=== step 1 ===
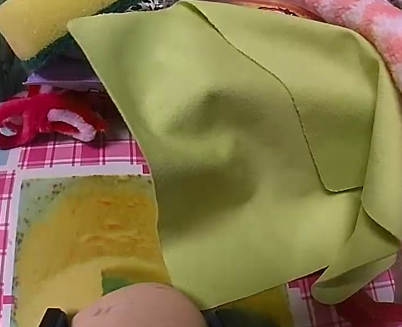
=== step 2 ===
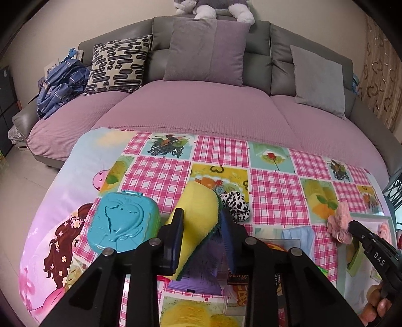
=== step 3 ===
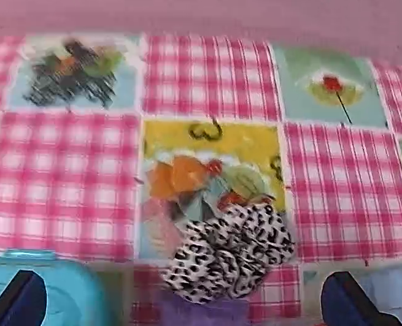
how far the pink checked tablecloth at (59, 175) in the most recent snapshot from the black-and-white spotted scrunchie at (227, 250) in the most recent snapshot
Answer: about 0.142 m
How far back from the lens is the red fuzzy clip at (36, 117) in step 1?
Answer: about 0.147 m
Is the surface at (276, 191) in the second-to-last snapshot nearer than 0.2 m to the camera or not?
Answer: no
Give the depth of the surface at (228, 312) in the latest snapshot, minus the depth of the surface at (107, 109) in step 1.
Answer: 0.070 m
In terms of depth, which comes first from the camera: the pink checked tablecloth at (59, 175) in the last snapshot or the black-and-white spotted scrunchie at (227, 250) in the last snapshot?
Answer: the black-and-white spotted scrunchie
